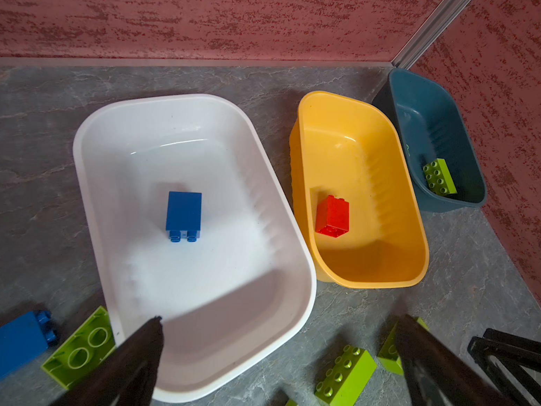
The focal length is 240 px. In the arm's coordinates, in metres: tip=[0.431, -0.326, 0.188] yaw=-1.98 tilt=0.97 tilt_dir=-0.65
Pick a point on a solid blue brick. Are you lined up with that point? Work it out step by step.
Solid blue brick: pixel (7, 348)
Where the gripper would land if lowered straight down: (221, 326)
Offset right in the image ≈ -0.157 m
Offset up in the image ≈ -0.012 m
Image right, in the arm's axes = (cos(yaw), sin(yaw)) = (cos(-1.98), sin(-1.98)) = (-0.398, -0.917)
Image up, in the arm's axes = (-sin(yaw), cos(yaw)) = (0.917, -0.398)
Move = offset right × image right + offset up × image up = -0.157 × (-0.398, -0.917) + (-0.012) × (0.917, -0.398) = (0.051, 0.149) m
New position = tip + move = (0.431, -0.326) + (0.051, 0.149) = (0.482, -0.177) m
Distance to move = √(0.051² + 0.149²) = 0.157 m
Lined up (within 0.02 m)? 0.157 ≥ 0.02, so no
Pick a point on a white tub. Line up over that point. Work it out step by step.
White tub: pixel (229, 287)
Where the gripper would land if lowered straight down: (221, 326)
Offset right in the image ≈ 0.006 m
Offset up in the image ≈ 0.034 m
Image right, in the arm's axes = (cos(yaw), sin(yaw)) = (cos(-1.98), sin(-1.98)) = (-0.398, -0.917)
Image up, in the arm's axes = (-sin(yaw), cos(yaw)) = (0.917, -0.398)
Move = offset right × image right + offset up × image up = 0.006 × (-0.398, -0.917) + 0.034 × (0.917, -0.398) = (0.029, -0.019) m
New position = tip + move = (0.431, -0.326) + (0.029, -0.019) = (0.460, -0.345) m
Distance to move = √(0.029² + (-0.019)²) = 0.035 m
Lined up before the move (within 0.02 m)? 0.035 ≥ 0.02, so no
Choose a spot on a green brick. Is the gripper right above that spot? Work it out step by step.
Green brick: pixel (348, 377)
Where the gripper would land if lowered straight down: (221, 326)
Offset right in the image ≈ 0.127 m
Offset up in the image ≈ -0.044 m
Image right, in the arm's axes = (cos(yaw), sin(yaw)) = (cos(-1.98), sin(-1.98)) = (-0.398, -0.917)
Image up, in the arm's axes = (-sin(yaw), cos(yaw)) = (0.917, -0.398)
Move = offset right × image right + offset up × image up = 0.127 × (-0.398, -0.917) + (-0.044) × (0.917, -0.398) = (-0.091, -0.099) m
New position = tip + move = (0.431, -0.326) + (-0.091, -0.099) = (0.340, -0.425) m
Distance to move = √((-0.091)² + (-0.099)²) = 0.134 m
Lined up (within 0.02 m)? 0.134 ≥ 0.02, so no
